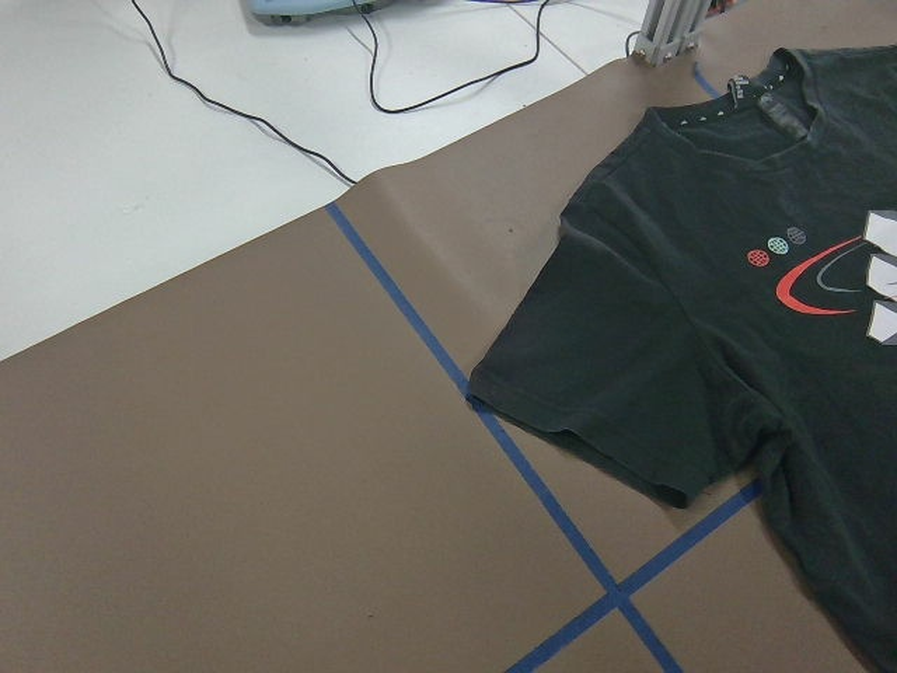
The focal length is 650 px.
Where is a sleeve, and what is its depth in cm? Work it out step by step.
Pixel: (599, 365)
Endpoints: (519, 306), (735, 416)
Span in pixels = sqrt((735 - 519)^2 + (416 - 306)^2) = 242 px
Actual span: about 18.4 cm
Distance = focal length * actual span / span in pixels = 650 * 18.4 / 242 = 49.4 cm
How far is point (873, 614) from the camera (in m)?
0.42
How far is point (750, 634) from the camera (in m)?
0.42
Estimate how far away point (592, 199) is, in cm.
58.3
